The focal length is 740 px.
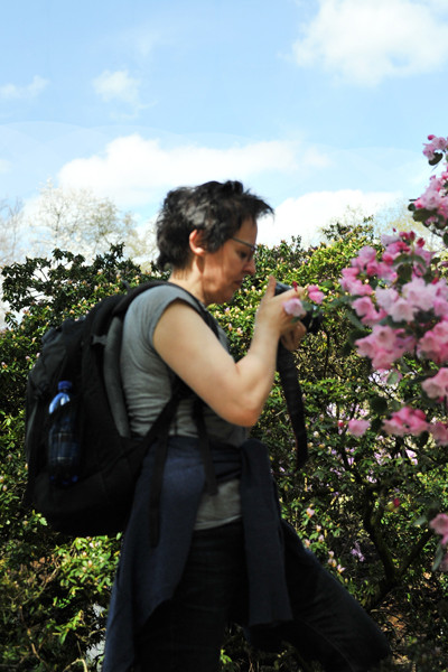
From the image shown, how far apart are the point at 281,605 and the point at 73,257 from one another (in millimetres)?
4883

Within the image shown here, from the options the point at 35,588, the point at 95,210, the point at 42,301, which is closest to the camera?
the point at 35,588

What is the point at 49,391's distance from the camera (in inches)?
72.6

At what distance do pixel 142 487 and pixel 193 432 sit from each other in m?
0.17

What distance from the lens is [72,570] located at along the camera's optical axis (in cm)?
364

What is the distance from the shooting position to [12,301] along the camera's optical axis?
19.9 feet

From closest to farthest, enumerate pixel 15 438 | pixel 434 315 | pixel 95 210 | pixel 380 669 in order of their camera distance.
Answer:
pixel 434 315 < pixel 380 669 < pixel 15 438 < pixel 95 210

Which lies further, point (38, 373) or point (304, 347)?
point (304, 347)

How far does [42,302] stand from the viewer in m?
5.54

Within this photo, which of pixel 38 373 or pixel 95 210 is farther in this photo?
pixel 95 210

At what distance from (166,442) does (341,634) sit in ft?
2.61

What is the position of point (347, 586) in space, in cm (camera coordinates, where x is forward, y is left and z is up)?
(350, -59, -118)

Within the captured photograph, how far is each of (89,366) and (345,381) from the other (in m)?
2.66

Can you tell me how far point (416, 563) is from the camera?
407cm

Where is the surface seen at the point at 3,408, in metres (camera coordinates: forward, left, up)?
(4.92, 1.46, -0.48)

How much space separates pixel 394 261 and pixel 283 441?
2.12 metres

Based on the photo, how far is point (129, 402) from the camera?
5.93ft

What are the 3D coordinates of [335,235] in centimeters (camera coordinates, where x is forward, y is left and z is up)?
(614, -92, 83)

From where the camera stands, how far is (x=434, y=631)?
3938 millimetres

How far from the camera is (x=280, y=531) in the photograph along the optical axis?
1.91 metres

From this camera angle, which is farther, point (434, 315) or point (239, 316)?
point (239, 316)

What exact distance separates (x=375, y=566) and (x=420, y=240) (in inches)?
104

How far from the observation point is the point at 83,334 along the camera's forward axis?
1.85 meters
